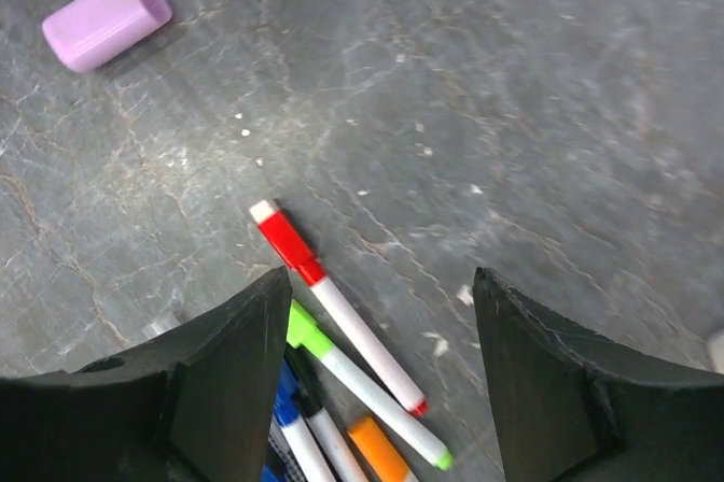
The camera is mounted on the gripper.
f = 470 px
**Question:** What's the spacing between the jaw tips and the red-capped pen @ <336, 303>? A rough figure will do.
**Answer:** 2 inches.

